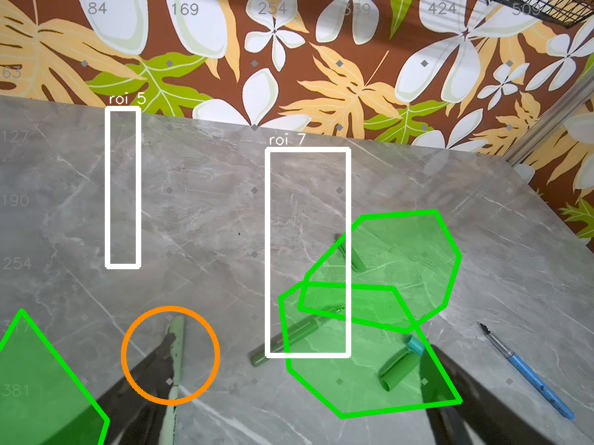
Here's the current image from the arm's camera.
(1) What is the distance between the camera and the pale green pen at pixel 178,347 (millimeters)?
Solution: 239 mm
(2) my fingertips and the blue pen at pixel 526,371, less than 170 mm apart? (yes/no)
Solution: no
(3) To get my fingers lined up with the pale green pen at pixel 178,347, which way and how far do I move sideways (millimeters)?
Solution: left: 111 mm
